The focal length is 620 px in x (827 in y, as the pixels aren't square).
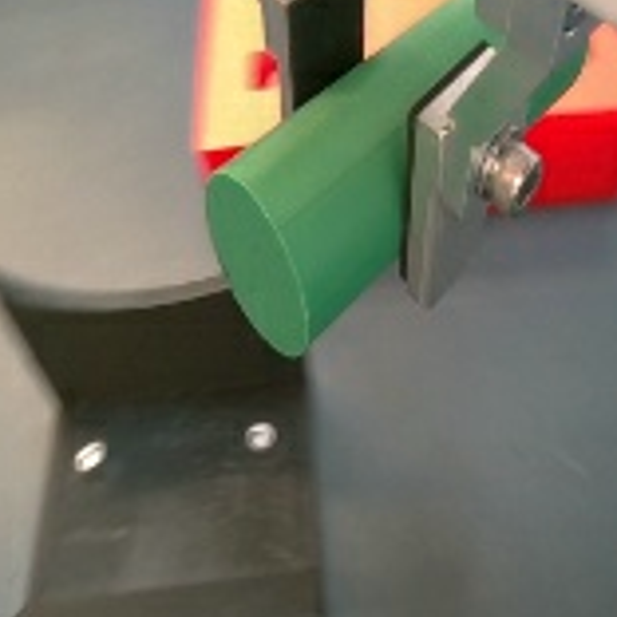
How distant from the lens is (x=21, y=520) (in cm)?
27.8

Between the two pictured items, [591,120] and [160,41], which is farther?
[160,41]

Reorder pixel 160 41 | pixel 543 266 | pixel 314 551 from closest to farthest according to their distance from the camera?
1. pixel 314 551
2. pixel 543 266
3. pixel 160 41

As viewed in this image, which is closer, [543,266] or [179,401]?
[179,401]

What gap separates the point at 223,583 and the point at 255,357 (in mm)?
74

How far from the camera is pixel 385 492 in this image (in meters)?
0.268

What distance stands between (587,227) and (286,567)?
210mm

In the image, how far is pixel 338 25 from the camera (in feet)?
0.485

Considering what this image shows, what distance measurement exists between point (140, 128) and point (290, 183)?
295 mm

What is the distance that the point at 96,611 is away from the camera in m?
0.239

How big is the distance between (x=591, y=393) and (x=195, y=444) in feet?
0.601

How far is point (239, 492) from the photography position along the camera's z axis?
0.875 ft

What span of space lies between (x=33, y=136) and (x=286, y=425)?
23.5 cm

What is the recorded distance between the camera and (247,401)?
0.941ft

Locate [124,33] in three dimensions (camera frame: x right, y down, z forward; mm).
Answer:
(-128, -144, 442)

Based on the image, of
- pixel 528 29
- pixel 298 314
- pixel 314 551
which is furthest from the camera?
pixel 314 551

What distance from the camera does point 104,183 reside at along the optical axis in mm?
373

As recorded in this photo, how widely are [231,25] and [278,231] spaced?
0.841 ft

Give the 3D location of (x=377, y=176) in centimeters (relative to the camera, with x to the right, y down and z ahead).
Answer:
(1.5, -2.1, 13.3)

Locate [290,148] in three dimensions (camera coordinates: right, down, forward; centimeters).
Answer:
(-0.4, -2.5, 12.9)

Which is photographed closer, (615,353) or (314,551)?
(314,551)

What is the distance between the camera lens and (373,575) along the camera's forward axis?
0.825 ft

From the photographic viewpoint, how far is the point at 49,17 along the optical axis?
0.459 metres
